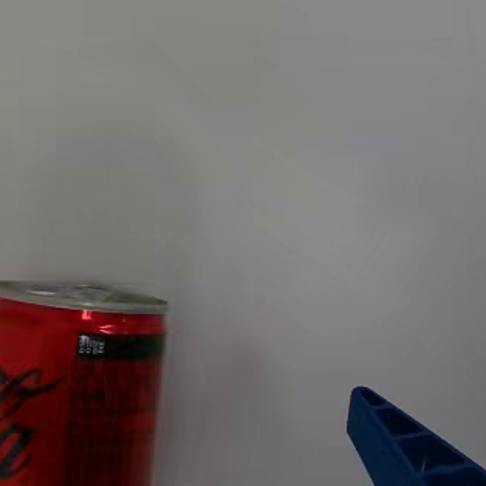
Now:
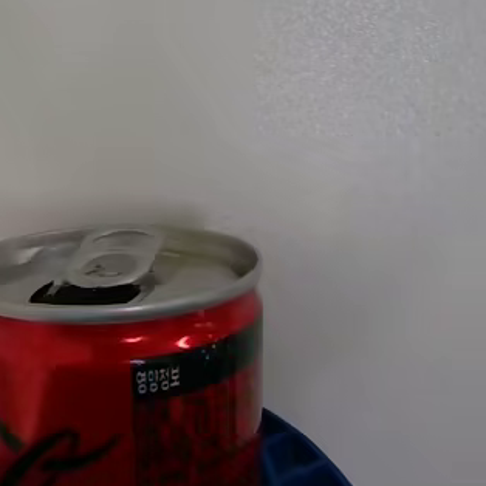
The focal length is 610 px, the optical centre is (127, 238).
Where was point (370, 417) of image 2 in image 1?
[252, 414]
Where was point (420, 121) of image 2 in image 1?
[254, 209]
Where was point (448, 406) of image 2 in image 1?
[305, 402]
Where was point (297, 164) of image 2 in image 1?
[181, 241]
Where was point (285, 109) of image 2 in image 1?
[170, 208]
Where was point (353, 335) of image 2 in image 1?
[232, 353]
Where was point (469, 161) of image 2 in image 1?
[289, 232]
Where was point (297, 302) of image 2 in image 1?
[192, 333]
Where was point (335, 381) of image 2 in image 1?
[224, 388]
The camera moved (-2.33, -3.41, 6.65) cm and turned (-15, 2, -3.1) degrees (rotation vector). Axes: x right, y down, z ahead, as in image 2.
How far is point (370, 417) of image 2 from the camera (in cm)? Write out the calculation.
Match in image 1: (252, 414)
Lens distortion: small
Corrected for the turn = (252, 414) rotated by (15, -2, 3.1) degrees = (220, 255)
Shift in y = 255 − 417 = -162 px
Pixels from centre = 255 − 238 = 17 px
Depth = (focal length × move down − pixels from centre × move ahead) / shift = (610 × (-3.41) − 17 × 6.65) / (-162) = (-2080.1 − 113.05) / (-162) = -2193.15 / (-162) = 13.5 cm
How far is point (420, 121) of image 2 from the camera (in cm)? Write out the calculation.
Match in image 1: (254, 209)
Lens distortion: small
Corrected for the turn = (254, 209) rotated by (15, -2, 3.1) degrees = (243, 51)
Shift in x = 243 − 420 = -177 px
Pixels from centre = 243 − 127 = 116 px
Depth = (focal length × move right − pixels from centre × move ahead) / shift = (610 × (-2.33) − 116 × 6.65) / (-177) = (-1421.3 − 771.4) / (-177) = -2192.7 / (-177) = 12.4 cm
